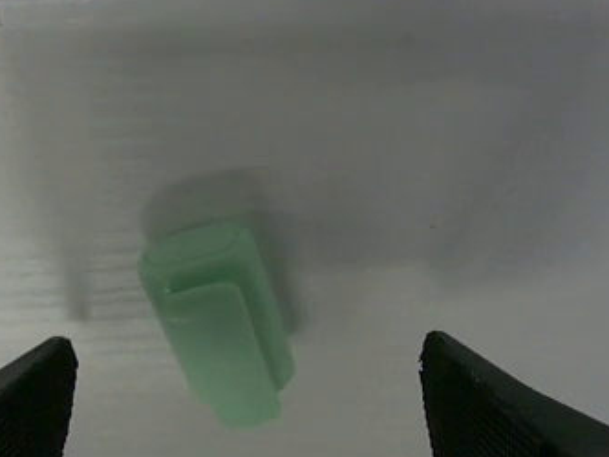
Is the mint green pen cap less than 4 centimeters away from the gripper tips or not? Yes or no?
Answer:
yes
